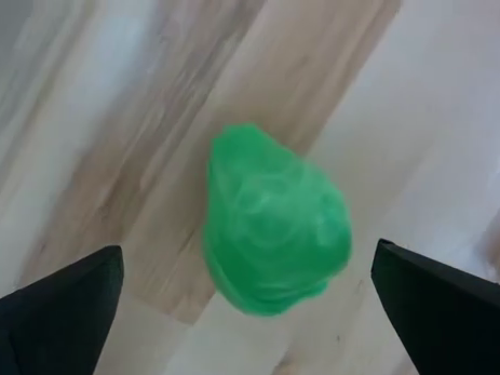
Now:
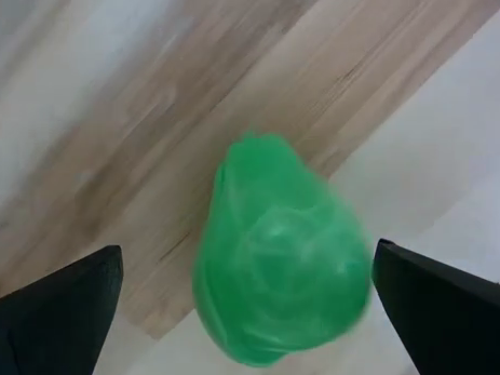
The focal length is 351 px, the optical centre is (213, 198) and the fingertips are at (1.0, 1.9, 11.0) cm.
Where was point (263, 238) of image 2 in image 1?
[246, 202]
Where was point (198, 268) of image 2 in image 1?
[205, 246]
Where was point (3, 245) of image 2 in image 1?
[46, 264]
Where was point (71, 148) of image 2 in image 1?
[87, 171]
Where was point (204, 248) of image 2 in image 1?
[207, 228]
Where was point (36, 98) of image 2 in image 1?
[55, 136]
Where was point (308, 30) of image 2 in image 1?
[259, 36]
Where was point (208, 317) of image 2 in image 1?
[223, 286]
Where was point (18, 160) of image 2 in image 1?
[49, 190]
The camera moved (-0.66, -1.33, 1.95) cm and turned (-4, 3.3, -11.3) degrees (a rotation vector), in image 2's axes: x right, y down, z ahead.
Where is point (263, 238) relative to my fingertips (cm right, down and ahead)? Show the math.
Same point in image 1: (246, 202)
Lens distortion: small
With the camera's turn undone = (246, 202) rotated by (4, -3.3, 11.3) degrees = (227, 182)
Disparity in y = 182 - 238 = -56 px
Pixels from centre = 182 - 198 = -16 px
Depth = (focal length × move down - pixels from centre × move ahead) / disparity = (351 × (-1.33) - (-16) × 1.95) / (-56) = (-466.83 - (-31.2)) / (-56) = -435.63 / (-56) = 7.8 cm
Right of the camera = (x - centre x) × depth / focal length = (263 - 213) × 7.8 / 351 = 1.1 cm
Down from the camera = (y - centre y) × depth / focal length = (238 - 198) × 7.8 / 351 = 0.9 cm
Offset = (right, down, depth) - fingertips = (1.1, 0.9, 7.8) - (1.0, 1.9, 11.0) = (0.1, -1.0, -3.2) cm
If I closed now, would that point be between the fingertips? no
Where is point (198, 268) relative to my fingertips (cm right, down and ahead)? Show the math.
Same point in image 1: (205, 246)
Lens distortion: small
With the camera's turn undone = (205, 246) rotated by (4, -3.3, 11.3) degrees = (178, 217)
Disparity in y = 217 - 268 = -51 px
Pixels from centre = 217 - 198 = 19 px
Depth = (focal length × move down - pixels from centre × move ahead) / disparity = (351 × (-1.33) - 19 × 1.95) / (-51) = (-466.83 - 37.05) / (-51) = -503.88 / (-51) = 9.9 cm
Right of the camera = (x - centre x) × depth / focal length = (198 - 213) × 9.9 / 351 = -0.4 cm
Down from the camera = (y - centre y) × depth / focal length = (268 - 198) × 9.9 / 351 = 2.0 cm
Offset = (right, down, depth) - fingertips = (-0.4, 2.0, 9.9) - (1.0, 1.9, 11.0) = (-1.4, 0.1, -1.1) cm
If I closed now, would that point be between the fingertips? yes
